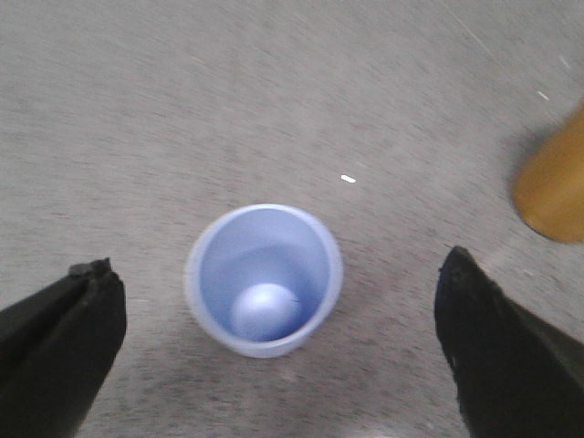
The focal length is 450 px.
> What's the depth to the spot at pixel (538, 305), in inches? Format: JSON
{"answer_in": 13.2}
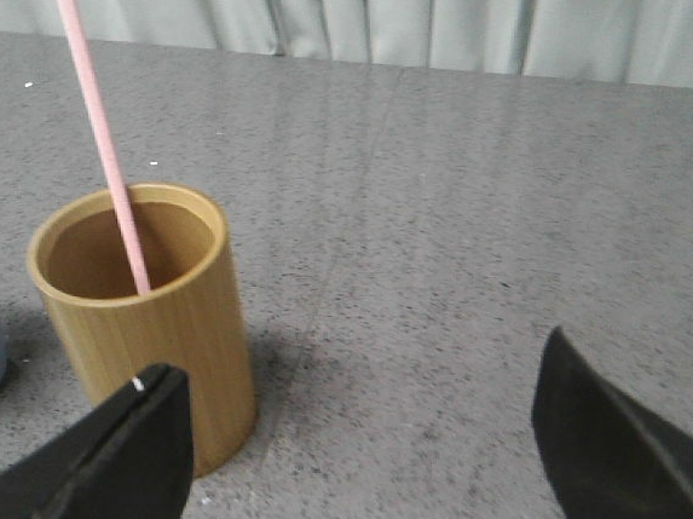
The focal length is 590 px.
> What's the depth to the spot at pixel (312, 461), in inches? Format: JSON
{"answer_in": 12.5}
